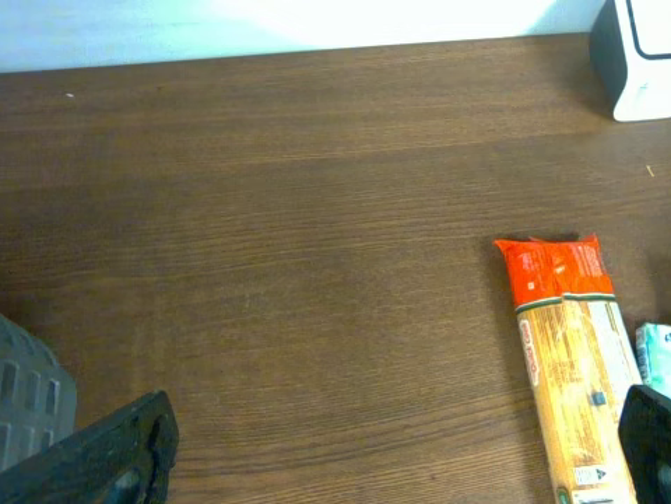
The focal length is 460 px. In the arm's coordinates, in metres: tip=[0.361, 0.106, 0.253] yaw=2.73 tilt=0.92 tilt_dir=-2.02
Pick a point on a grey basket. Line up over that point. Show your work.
Grey basket: at (13, 385)
Going straight down, the gripper lands at: (381, 458)
Offset right in the picture ≈ -0.207 m
Offset up in the picture ≈ 0.031 m
Picture right, in the arm's axes = (cos(yaw), sin(yaw)) = (cos(2.73), sin(2.73)) = (-0.916, 0.400)
Picture up, in the arm's axes = (-sin(yaw), cos(yaw)) = (-0.400, -0.916)
Move = offset right * picture right + offset up * picture up = -0.207 * (-0.916, 0.400) + 0.031 * (-0.400, -0.916) = (0.177, -0.111) m
Target = tip + move = (0.361, 0.106) + (0.177, -0.111) = (0.538, -0.005) m
Distance to move = sqrt(0.177^2 + (-0.111)^2) = 0.209 m
Lined up to begin with (within 0.02 m)? 0.209 >= 0.02, so no
